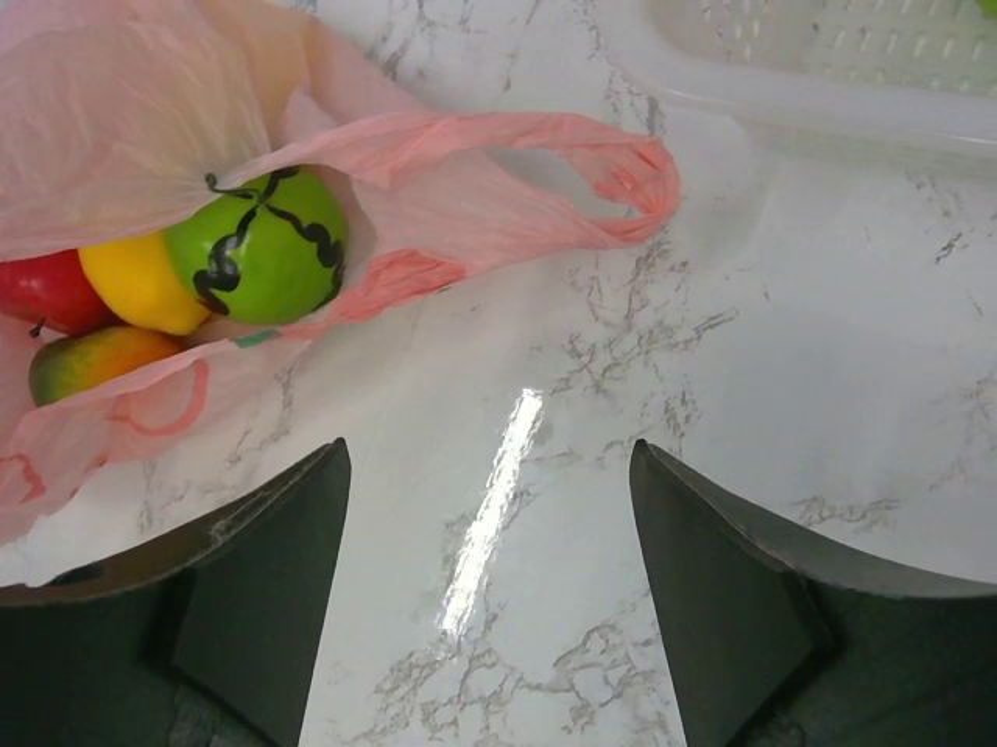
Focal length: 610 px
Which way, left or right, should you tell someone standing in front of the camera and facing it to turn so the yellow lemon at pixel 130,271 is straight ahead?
right

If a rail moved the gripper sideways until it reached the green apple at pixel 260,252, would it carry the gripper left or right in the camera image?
left

